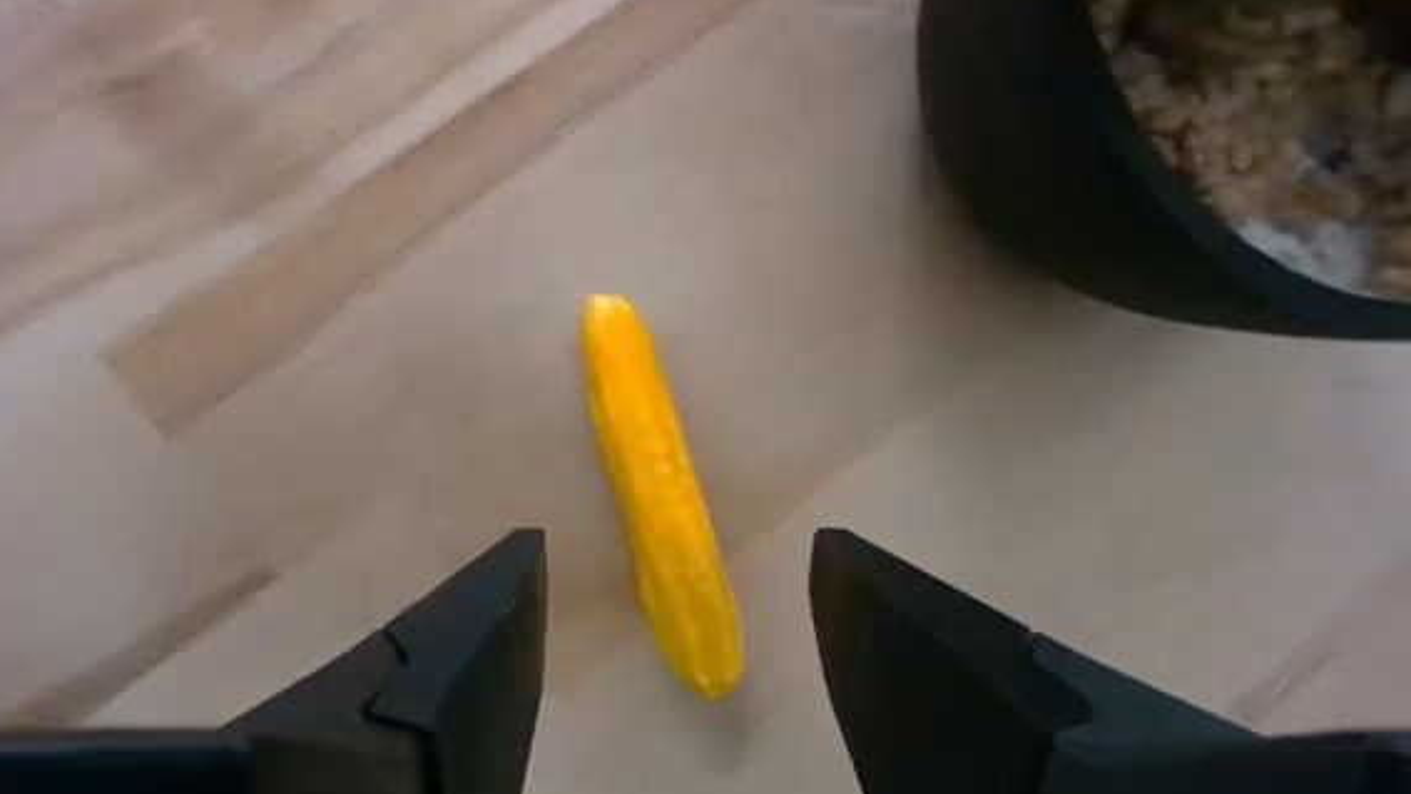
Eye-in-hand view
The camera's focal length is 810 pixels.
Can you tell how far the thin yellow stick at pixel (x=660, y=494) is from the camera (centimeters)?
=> 13
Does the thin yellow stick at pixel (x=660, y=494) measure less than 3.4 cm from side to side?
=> yes
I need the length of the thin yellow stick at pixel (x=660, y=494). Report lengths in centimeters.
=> 7
